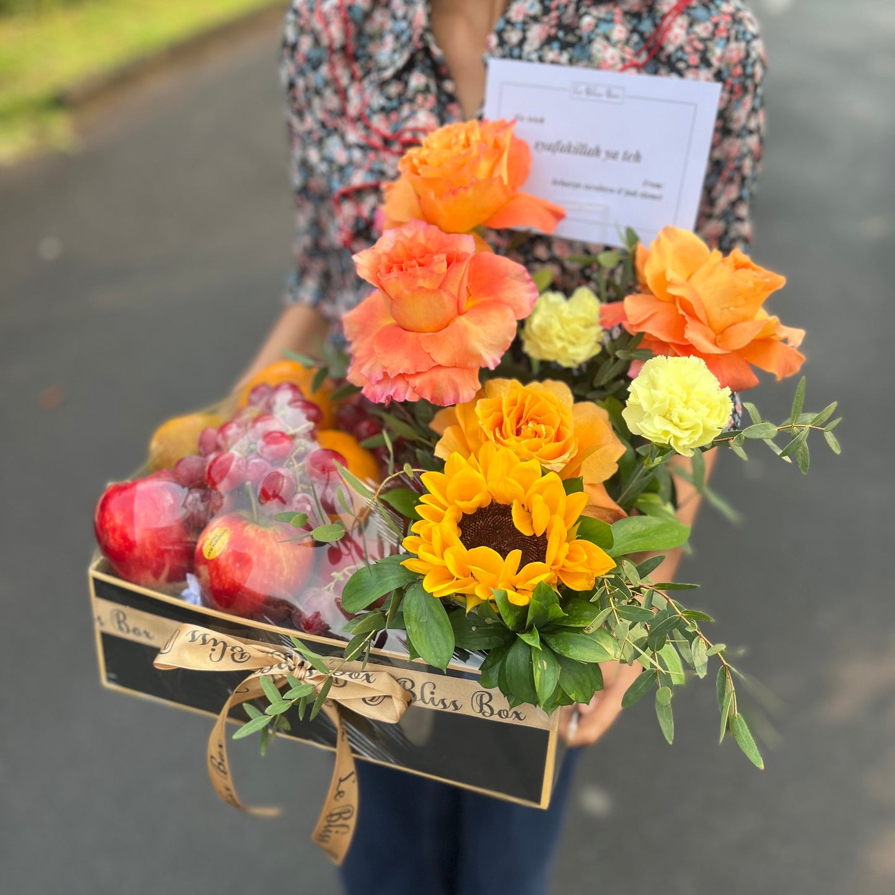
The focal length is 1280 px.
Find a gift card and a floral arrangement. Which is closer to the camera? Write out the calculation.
Gift card: pixel (609, 145), depth ≈ 89.6 cm
Floral arrangement: pixel (500, 449), depth ≈ 69.6 cm
Depths: 69.6 < 89.6
Closer: floral arrangement
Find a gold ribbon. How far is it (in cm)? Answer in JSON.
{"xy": [279, 666], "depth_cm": 75.4}
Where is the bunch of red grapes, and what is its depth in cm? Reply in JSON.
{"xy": [244, 514], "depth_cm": 79.0}
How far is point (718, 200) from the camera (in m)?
0.947
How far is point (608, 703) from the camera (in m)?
0.914
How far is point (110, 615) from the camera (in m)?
0.822
